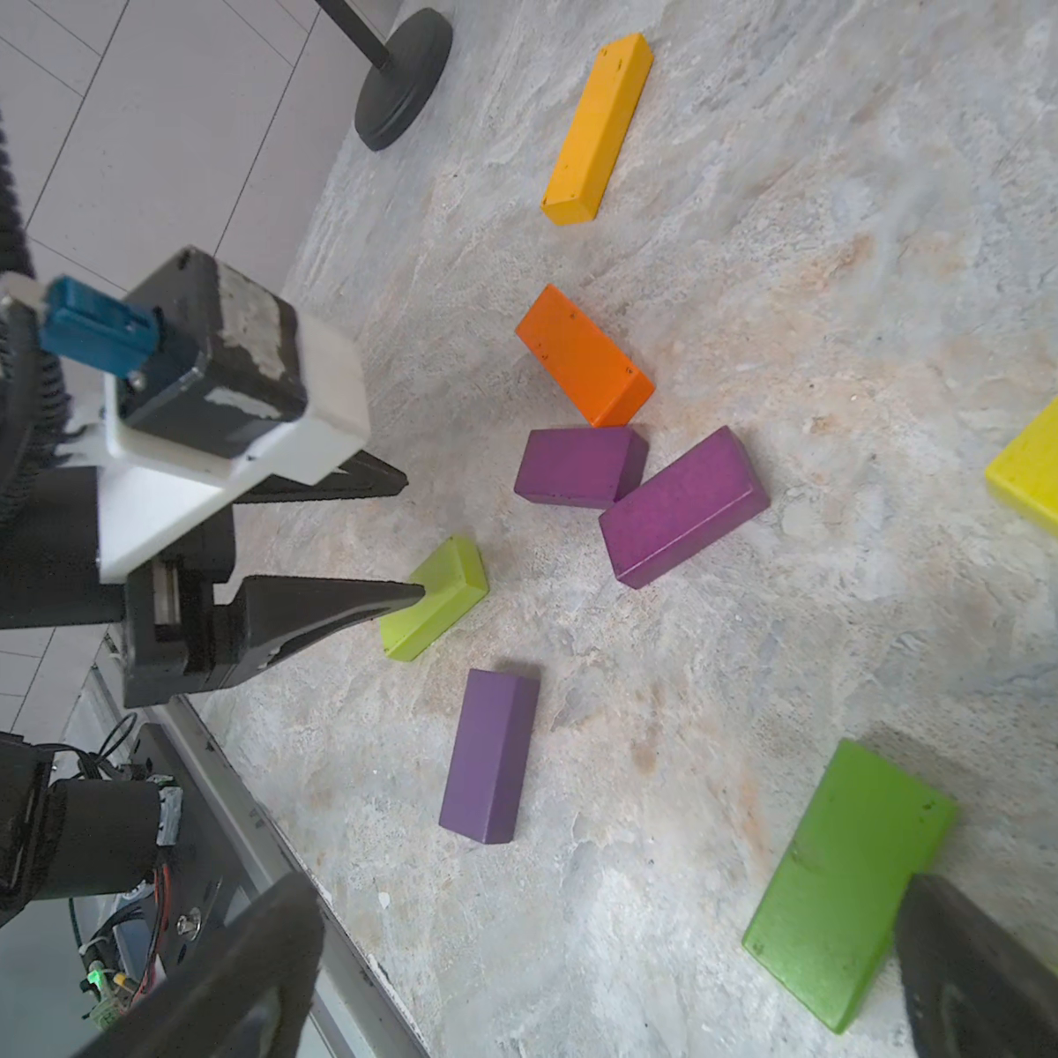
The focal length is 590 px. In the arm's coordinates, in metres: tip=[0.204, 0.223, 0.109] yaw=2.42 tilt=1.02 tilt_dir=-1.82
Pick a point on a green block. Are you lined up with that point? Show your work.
Green block: at (841, 881)
Spot straight below the gripper: (803, 872)
Offset right in the image ≈ 0.009 m
Offset up in the image ≈ -0.001 m
Image right, in the arm's axes = (cos(yaw), sin(yaw)) = (cos(2.42), sin(2.42)) = (-0.751, 0.661)
Image up, in the arm's axes = (-sin(yaw), cos(yaw)) = (-0.661, -0.751)
Move = offset right * image right + offset up * image up = 0.009 * (-0.751, 0.661) + (-0.001) * (-0.661, -0.751) = (-0.006, 0.007) m
Target = tip + move = (0.204, 0.223) + (-0.006, 0.007) = (0.198, 0.230) m
Length of the move = sqrt((-0.006)^2 + 0.007^2) = 0.009 m
Lined up (within 0.02 m)? 0.009 < 0.02, so yes
